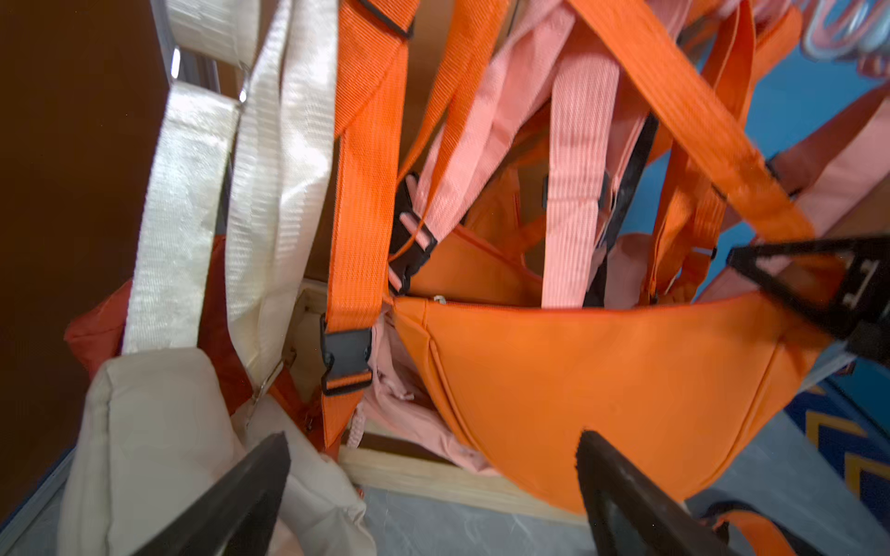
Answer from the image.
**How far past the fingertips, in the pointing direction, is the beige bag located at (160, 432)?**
3.5 centimeters ahead.

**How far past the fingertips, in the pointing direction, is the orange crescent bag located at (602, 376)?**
13.1 centimeters ahead.

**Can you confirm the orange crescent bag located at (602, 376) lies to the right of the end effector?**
Yep

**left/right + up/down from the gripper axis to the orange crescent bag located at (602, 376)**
The gripper should go 13.8 centimeters to the right and 10.0 centimeters down.

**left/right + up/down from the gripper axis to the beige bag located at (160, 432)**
The alignment correction needed for the beige bag located at (160, 432) in the gripper frame is 12.8 centimeters to the left and 4.0 centimeters down.

